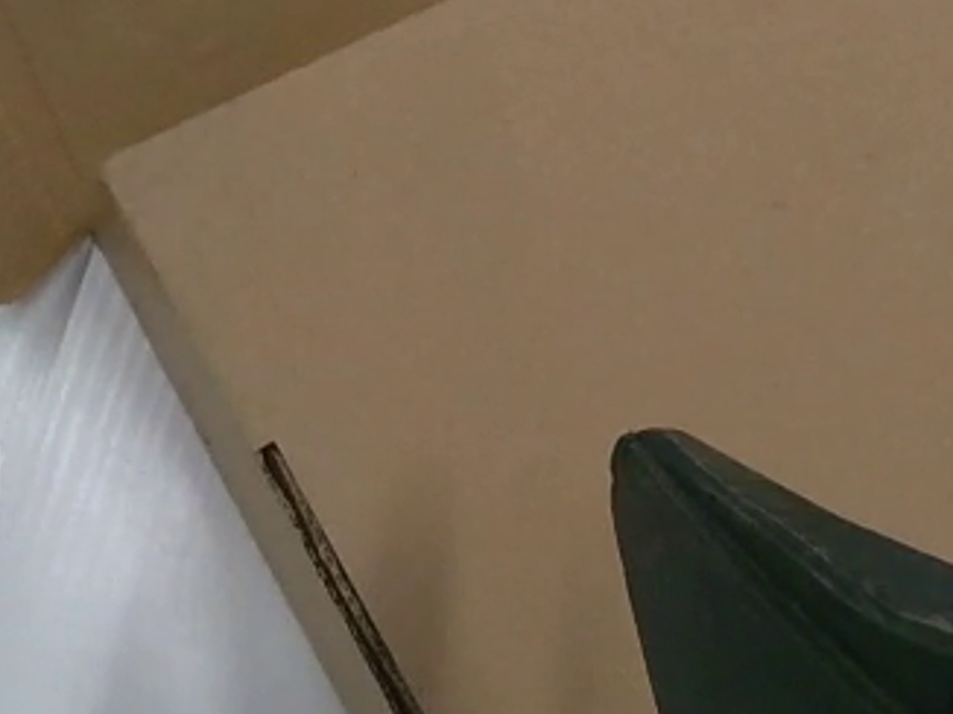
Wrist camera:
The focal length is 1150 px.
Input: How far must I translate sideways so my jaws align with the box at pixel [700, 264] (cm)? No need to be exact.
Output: 8 cm to the right
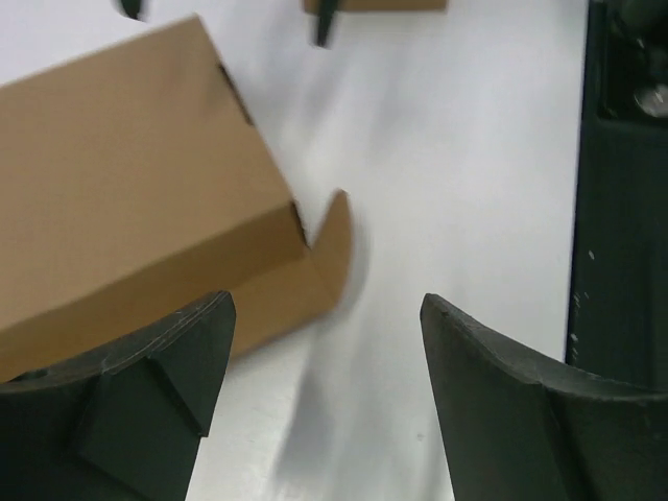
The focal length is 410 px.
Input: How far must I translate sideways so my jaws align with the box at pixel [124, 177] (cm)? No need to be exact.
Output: 12 cm to the left
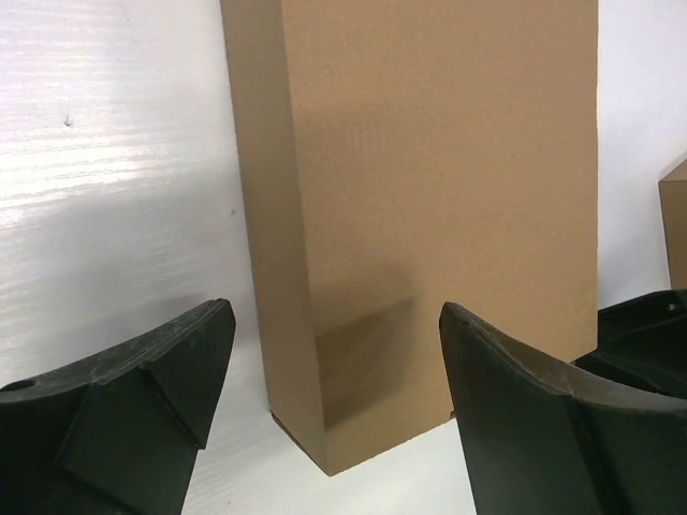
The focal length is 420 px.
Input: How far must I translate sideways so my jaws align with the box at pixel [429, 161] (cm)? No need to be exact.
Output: 4 cm to the right
